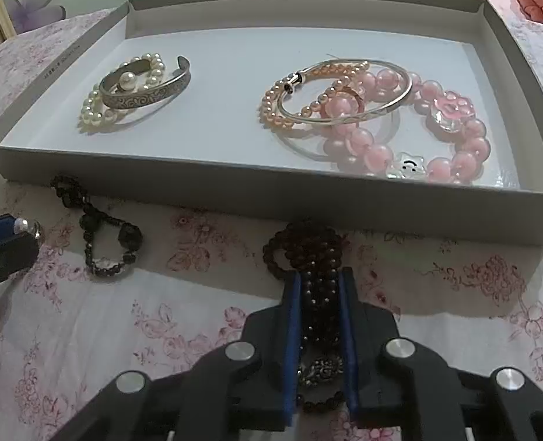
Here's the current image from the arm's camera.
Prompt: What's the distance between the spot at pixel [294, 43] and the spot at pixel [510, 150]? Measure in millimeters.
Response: ~164 millimeters.

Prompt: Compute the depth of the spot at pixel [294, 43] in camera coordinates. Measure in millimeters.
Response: ~235 millimeters.

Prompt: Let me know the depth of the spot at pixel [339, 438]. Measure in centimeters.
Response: ~9.8 centimeters.

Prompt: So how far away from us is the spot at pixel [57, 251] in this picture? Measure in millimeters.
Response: ~159 millimeters.

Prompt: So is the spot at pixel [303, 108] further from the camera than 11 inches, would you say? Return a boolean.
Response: False

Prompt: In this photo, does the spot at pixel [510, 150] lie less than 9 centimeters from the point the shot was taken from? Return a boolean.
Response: False

